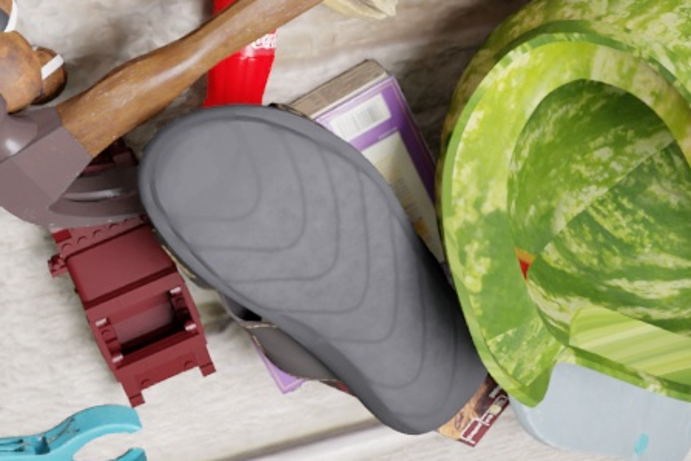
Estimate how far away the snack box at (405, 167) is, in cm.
82.1
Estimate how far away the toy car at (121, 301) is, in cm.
79.5
